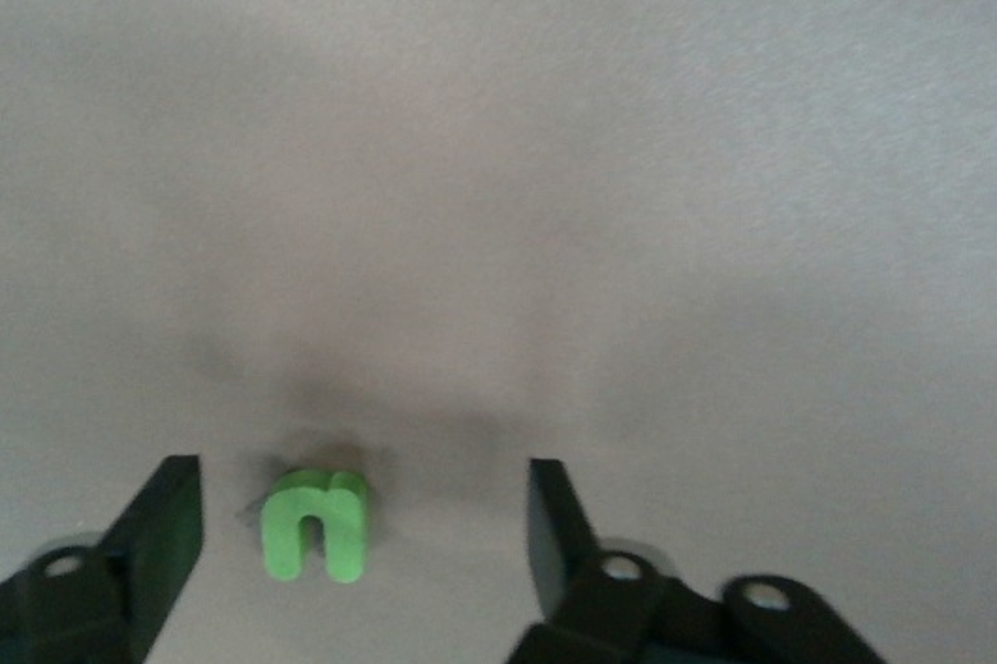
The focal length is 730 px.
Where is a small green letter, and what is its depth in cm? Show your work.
Position in the image: (333, 499)
Edges: (262, 526), (367, 526)
Apparent size = 367 − 262 = 105 px
Physical size ≈ 2.4 cm
Distance from the camera = focal length × physical size ÷ apparent size = 730 × 2.4 ÷ 105 = 16.7 cm
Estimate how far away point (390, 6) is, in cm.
14.8
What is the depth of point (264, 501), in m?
0.172
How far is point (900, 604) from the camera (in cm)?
16.6
